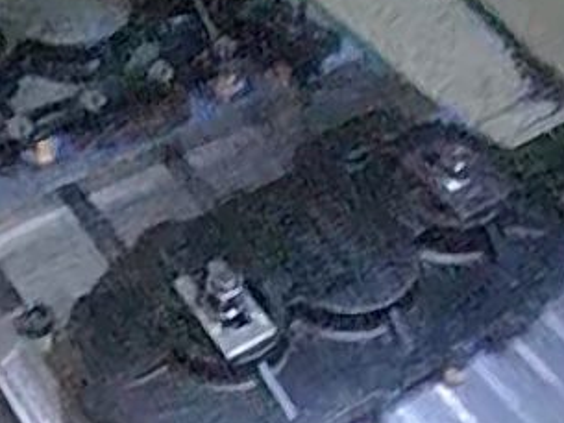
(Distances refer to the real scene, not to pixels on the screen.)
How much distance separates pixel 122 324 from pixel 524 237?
31.2 centimetres

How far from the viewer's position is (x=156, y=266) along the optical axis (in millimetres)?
754

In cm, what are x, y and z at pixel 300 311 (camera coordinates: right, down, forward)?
(1.3, 7.0, 75.1)

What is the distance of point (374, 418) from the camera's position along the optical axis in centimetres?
73.9

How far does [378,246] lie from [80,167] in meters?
0.276

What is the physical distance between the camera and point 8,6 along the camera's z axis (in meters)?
0.959

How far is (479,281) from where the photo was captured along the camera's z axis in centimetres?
80.2

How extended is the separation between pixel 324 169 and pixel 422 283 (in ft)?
0.366

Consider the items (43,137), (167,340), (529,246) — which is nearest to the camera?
(167,340)

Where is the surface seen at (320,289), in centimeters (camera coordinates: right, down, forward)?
(2.8, 5.5, 76.3)

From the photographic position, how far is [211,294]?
2.312 ft

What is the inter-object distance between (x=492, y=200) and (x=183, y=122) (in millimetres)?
285

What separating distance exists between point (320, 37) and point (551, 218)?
0.279m

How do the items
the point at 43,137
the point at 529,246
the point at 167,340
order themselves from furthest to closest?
1. the point at 43,137
2. the point at 529,246
3. the point at 167,340

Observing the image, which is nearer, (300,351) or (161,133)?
(300,351)

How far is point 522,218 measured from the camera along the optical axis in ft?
2.721

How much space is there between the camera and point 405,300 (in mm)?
782

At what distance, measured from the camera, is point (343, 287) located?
77.1 centimetres

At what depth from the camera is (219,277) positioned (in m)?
0.705

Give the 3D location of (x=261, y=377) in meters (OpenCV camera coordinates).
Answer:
(-0.014, 0.110, 0.704)

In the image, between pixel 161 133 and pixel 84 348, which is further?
pixel 161 133

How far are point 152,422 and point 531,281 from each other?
0.303 metres

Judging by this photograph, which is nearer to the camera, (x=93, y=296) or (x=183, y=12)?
(x=93, y=296)
